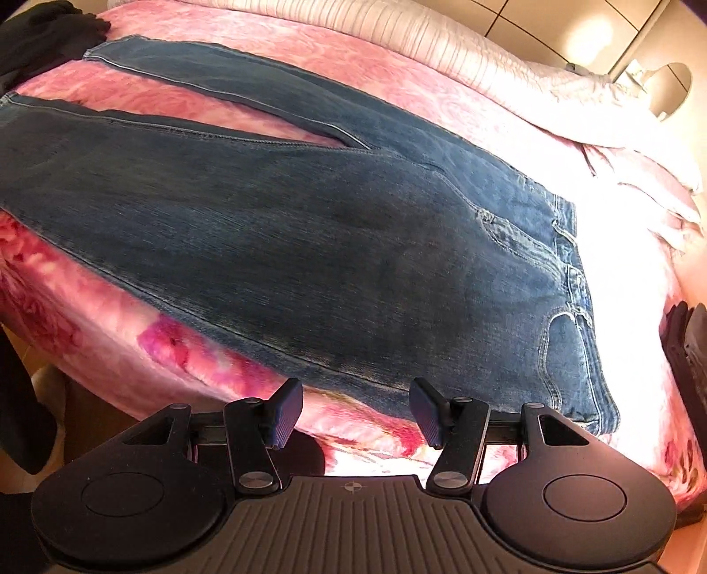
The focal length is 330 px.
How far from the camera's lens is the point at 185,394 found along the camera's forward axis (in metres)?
0.240

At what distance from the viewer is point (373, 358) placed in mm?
210

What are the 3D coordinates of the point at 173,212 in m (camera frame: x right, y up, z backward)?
(-0.131, 0.074, -0.216)

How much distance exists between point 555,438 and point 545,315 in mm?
253

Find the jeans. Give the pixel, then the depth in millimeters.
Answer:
[309, 230], 240 millimeters

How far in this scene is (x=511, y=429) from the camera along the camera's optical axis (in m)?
0.081

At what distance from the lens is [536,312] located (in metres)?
0.277

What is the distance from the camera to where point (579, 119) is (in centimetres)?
63.5

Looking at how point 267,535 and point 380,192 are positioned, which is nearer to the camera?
point 267,535

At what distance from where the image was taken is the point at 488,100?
654 mm

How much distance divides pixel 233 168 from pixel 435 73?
0.667 m

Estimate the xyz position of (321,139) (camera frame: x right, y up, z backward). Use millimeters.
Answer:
(-27, 183, -320)

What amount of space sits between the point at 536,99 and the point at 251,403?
0.957 m

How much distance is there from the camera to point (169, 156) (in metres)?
0.243

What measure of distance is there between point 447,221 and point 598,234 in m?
0.481

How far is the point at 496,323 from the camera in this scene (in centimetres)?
25.4

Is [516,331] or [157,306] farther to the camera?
[516,331]

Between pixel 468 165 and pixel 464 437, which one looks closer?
pixel 464 437
